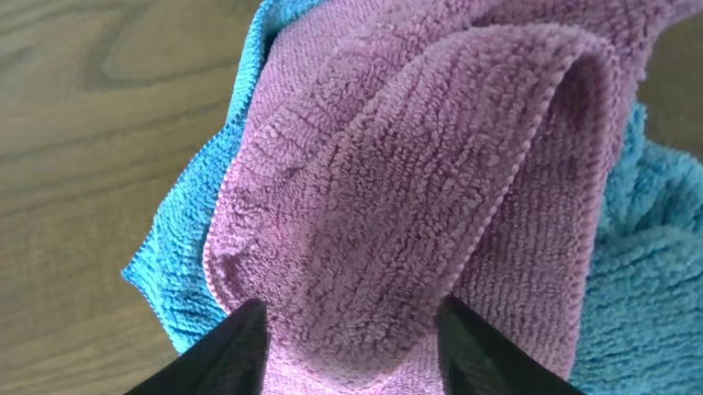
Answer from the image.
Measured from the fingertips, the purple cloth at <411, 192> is 0.04 m away.
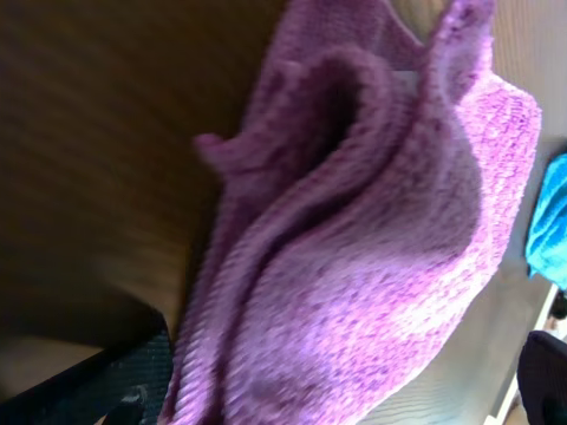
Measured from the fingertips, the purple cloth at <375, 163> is 0.05 m away.
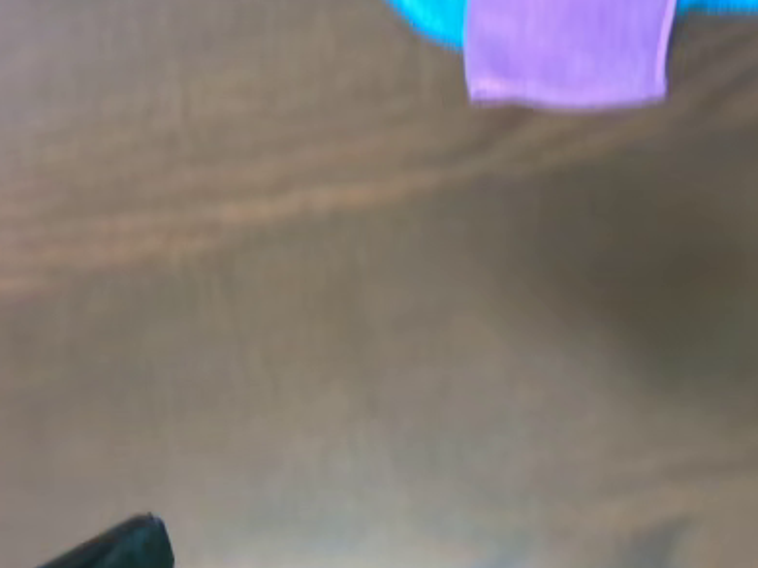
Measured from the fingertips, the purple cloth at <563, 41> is 0.29 m away.
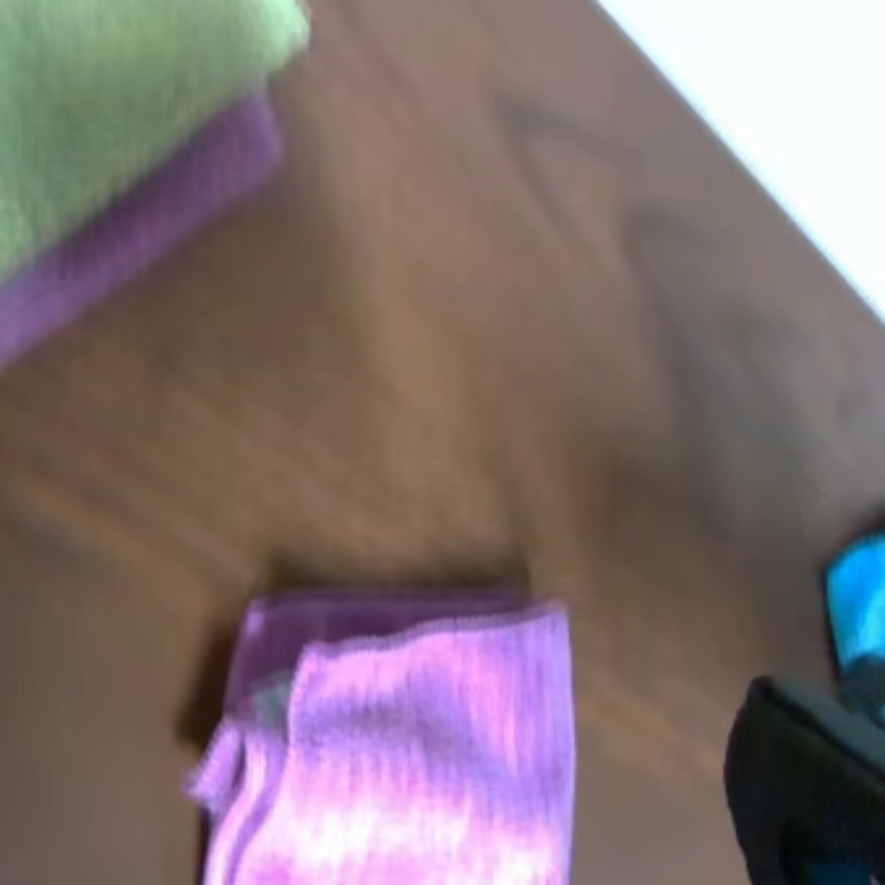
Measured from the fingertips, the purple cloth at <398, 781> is 0.17 m away.
